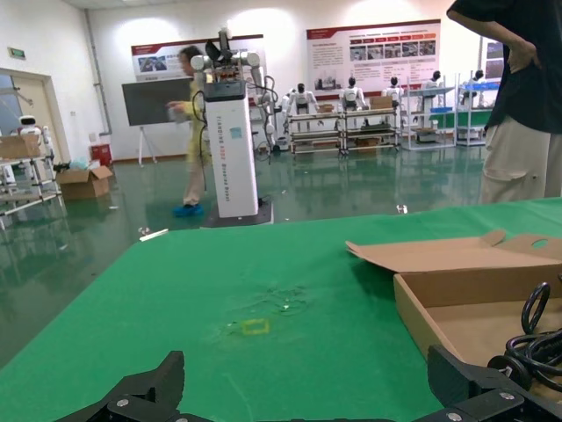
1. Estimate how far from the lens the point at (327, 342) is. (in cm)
43.6 centimeters, roughly.
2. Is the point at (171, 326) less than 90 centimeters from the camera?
yes
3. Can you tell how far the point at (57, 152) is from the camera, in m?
Roughly 5.916 meters from the viewpoint.
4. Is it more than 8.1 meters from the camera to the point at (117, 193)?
no
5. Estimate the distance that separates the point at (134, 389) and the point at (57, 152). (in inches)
275.1 inches or so.
